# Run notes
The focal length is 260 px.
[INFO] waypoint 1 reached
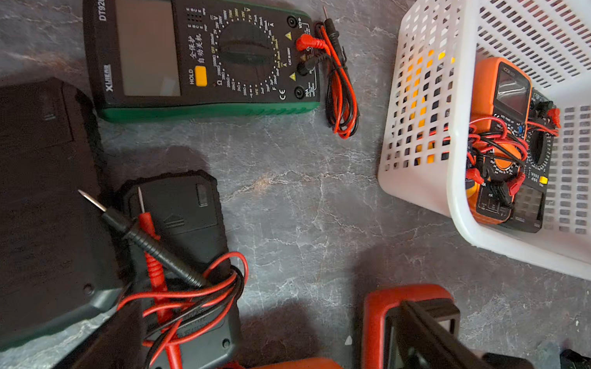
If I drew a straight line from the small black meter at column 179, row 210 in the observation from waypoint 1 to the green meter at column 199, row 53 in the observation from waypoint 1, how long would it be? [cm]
10.2
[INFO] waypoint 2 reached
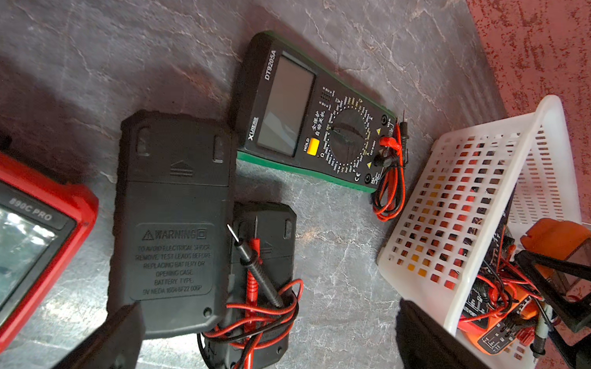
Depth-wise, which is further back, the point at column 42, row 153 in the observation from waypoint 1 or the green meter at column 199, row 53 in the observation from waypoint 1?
green meter at column 199, row 53 in the observation from waypoint 1
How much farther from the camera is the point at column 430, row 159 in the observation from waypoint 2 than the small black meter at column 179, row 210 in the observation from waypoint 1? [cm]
20.3
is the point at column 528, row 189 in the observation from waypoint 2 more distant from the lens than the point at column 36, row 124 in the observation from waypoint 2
yes
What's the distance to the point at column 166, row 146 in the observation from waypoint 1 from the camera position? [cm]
18.6
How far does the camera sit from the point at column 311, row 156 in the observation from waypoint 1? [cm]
25.0
